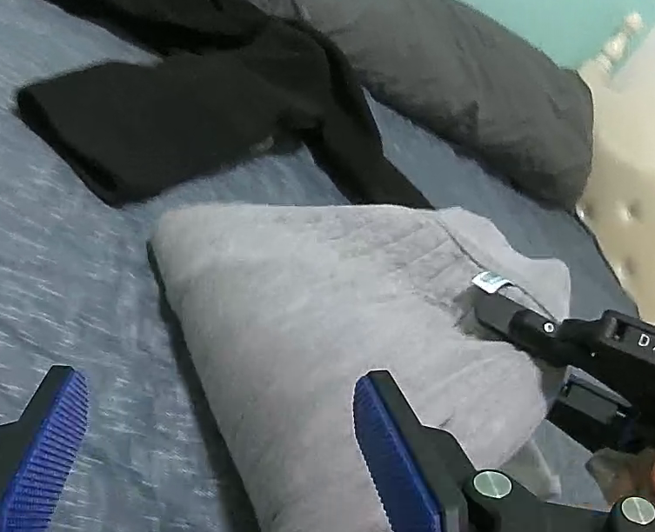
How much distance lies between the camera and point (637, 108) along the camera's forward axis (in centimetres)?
121.0

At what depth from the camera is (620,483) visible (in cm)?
23.2

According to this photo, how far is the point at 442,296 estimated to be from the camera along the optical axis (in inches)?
10.98

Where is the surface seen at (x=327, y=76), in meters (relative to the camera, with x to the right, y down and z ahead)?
(0.005, -0.203, 0.553)

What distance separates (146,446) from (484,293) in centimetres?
18.0

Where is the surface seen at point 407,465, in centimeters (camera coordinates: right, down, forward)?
(1.5, 3.5, 9.0)

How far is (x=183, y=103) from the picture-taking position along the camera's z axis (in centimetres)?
39.6

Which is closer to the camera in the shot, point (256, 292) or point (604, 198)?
point (256, 292)

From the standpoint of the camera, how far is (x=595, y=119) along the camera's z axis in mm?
1308

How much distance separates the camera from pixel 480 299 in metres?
0.27

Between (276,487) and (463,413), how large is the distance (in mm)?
87

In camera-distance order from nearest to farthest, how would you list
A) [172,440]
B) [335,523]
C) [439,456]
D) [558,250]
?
[439,456] < [335,523] < [172,440] < [558,250]

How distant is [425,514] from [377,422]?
0.096 feet

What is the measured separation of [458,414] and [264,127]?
1.054 feet

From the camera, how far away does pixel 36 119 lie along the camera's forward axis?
306 millimetres

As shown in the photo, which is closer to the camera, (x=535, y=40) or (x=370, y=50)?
(x=370, y=50)

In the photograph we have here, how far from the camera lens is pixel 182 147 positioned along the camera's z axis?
15.04 inches

